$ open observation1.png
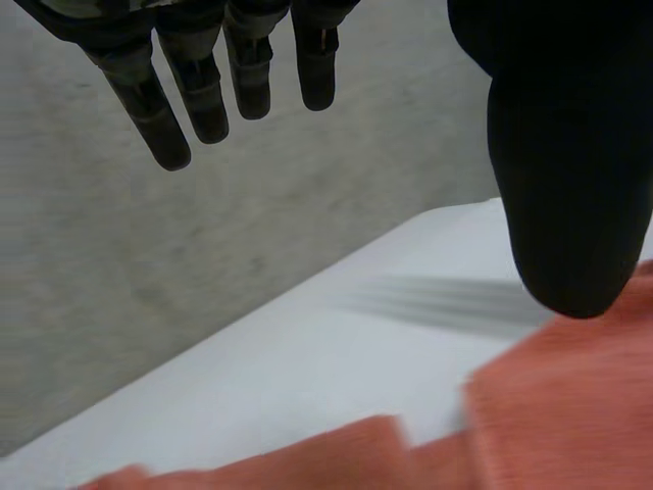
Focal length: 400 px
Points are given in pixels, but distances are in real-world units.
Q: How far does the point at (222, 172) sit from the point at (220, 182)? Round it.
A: Around 2 cm
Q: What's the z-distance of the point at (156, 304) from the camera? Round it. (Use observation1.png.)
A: Around 62 cm
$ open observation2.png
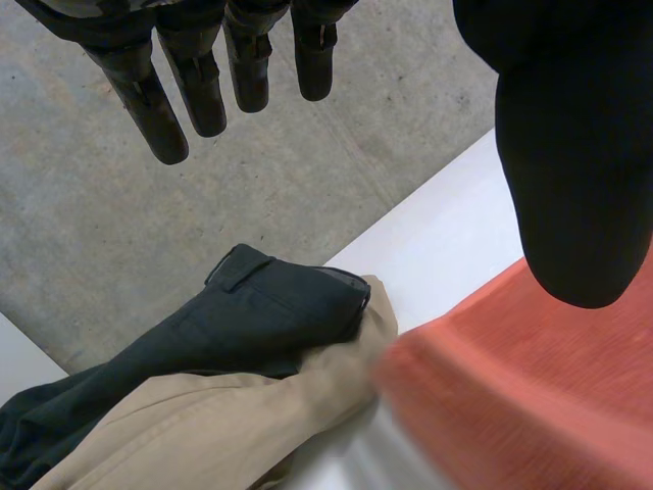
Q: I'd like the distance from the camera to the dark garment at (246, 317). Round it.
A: Around 31 cm
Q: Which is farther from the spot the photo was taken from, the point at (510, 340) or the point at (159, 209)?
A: The point at (159, 209)
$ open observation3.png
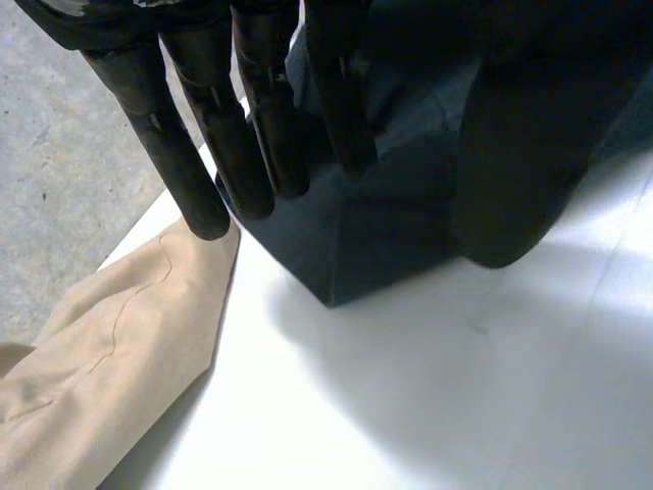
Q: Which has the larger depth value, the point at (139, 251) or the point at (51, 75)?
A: The point at (51, 75)
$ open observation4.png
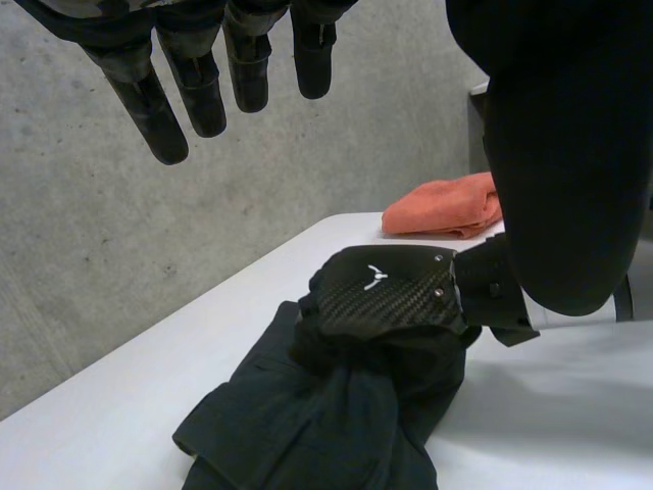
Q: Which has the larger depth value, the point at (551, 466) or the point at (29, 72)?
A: The point at (29, 72)
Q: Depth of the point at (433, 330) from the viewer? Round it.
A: Around 26 cm
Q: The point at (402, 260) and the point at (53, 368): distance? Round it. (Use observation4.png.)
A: Around 58 cm
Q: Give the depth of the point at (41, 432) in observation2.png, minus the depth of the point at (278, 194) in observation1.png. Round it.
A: -43 cm
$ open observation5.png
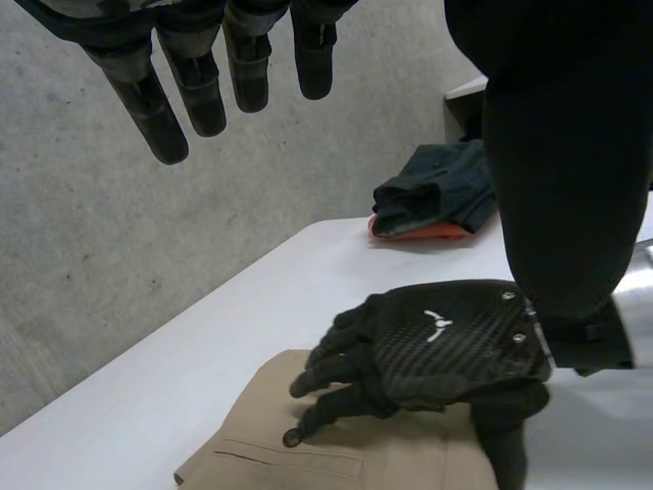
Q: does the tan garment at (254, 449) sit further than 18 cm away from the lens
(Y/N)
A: Y
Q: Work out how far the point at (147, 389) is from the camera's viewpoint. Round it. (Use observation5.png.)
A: Around 52 cm
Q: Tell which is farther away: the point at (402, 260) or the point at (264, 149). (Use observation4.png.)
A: The point at (264, 149)
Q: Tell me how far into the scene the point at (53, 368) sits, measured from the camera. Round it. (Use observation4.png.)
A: Around 60 cm
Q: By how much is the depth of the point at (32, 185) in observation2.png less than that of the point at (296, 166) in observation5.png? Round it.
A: 42 cm
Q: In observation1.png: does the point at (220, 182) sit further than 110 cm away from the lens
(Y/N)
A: N
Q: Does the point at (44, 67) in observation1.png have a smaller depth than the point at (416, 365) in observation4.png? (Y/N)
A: N
